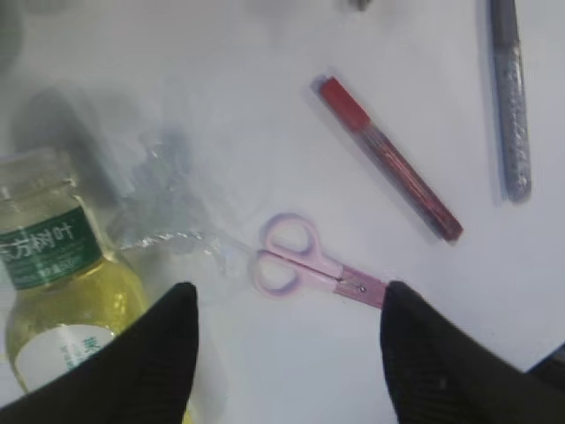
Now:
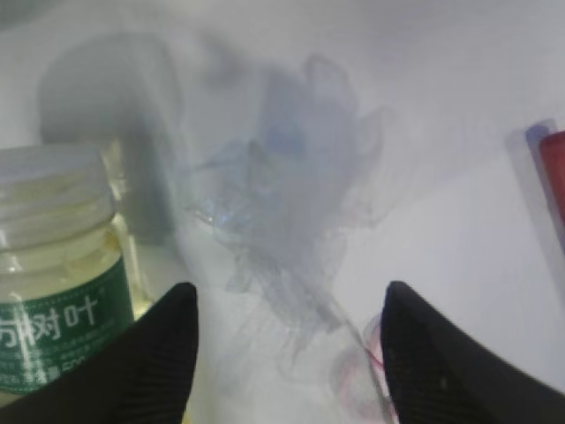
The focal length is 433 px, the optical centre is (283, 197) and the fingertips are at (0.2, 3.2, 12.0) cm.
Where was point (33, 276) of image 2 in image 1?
[29, 213]
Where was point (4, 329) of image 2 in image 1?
[22, 246]
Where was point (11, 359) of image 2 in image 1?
[29, 263]
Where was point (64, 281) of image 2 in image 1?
[47, 215]
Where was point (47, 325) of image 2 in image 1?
[45, 239]
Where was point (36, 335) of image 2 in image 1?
[40, 246]
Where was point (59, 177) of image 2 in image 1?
[34, 158]
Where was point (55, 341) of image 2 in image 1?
[52, 248]
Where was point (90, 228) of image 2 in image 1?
[57, 184]
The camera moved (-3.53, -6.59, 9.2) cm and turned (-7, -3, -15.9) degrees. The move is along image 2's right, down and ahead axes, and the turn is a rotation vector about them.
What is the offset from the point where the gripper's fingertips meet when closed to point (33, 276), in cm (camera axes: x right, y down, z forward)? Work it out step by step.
In image 1: (29, 213)
Lens distortion: small
With the camera's turn undone = (29, 213) rotated by (7, 3, 15.9) degrees = (68, 95)
Shift in y = 95 - 276 = -181 px
Pixels from centre = 95 - 197 = -102 px
Depth = (focal length * move down - pixels from centre * move ahead) / shift = (433 * (-6.59) - (-102) * 9.2) / (-181) = (-2853.47 - (-938.4)) / (-181) = -1915.07 / (-181) = 10.6 cm
Right of the camera = (x - centre x) * depth / focal length = (33 - 283) * 10.6 / 433 = -6.1 cm
Down from the camera = (y - centre y) * depth / focal length = (276 - 197) * 10.6 / 433 = 1.9 cm
From the fingertips = (right, down, depth) - fingertips = (-6.1, 1.9, 10.6) - (0.2, 3.2, 12.0) = (-6.3, -1.3, -1.4) cm
Is that point where the fingertips would close? no
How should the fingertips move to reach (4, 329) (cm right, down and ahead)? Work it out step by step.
In image 1: (22, 246)
Lens distortion: small
With the camera's turn undone = (22, 246) rotated by (7, 3, 15.9) degrees = (55, 125)
Shift in y = 125 - 329 = -204 px
Pixels from centre = 125 - 197 = -72 px
Depth = (focal length * move down - pixels from centre * move ahead) / shift = (433 * (-6.59) - (-72) * 9.2) / (-204) = (-2853.47 - (-662.4)) / (-204) = -2191.07 / (-204) = 10.7 cm
Right of the camera = (x - centre x) * depth / focal length = (4 - 283) * 10.7 / 433 = -6.9 cm
Down from the camera = (y - centre y) * depth / focal length = (329 - 197) * 10.7 / 433 = 3.3 cm
From the fingertips = (right, down, depth) - fingertips = (-6.9, 3.3, 10.7) - (0.2, 3.2, 12.0) = (-7.1, 0.1, -1.3) cm
Is that point where the fingertips would close? no
